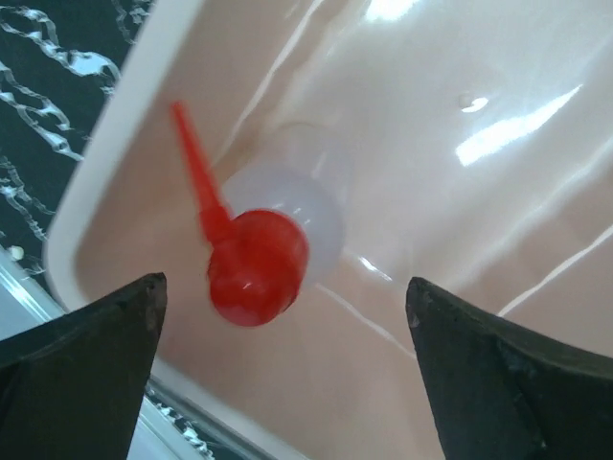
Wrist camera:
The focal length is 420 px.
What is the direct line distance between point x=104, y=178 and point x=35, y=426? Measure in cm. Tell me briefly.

Point x=104, y=178 and point x=35, y=426 sit about 7.9 cm from each other.

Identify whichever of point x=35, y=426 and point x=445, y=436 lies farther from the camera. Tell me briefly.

Between point x=35, y=426 and point x=445, y=436, the greater distance from the camera belongs to point x=445, y=436.

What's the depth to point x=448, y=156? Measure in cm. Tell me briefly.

The distance between the lens and point x=448, y=156 is 24.8 cm.

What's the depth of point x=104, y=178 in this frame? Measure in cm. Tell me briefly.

Along the camera's viewing axis, point x=104, y=178 is 12.9 cm out.

